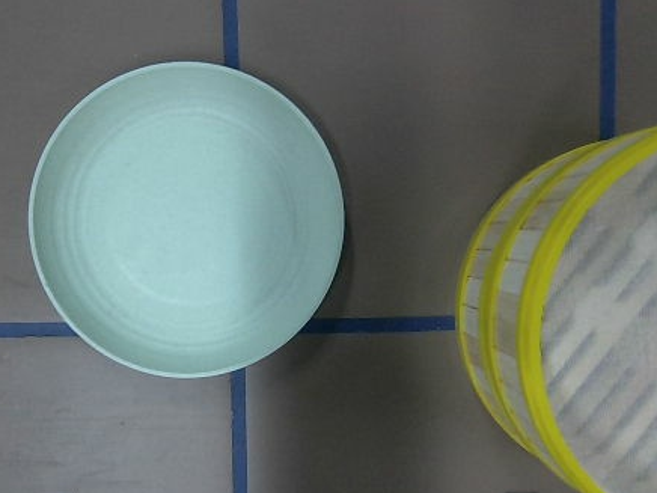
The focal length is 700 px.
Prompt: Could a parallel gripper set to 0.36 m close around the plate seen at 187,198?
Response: yes

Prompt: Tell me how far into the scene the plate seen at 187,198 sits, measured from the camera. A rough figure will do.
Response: about 46 cm

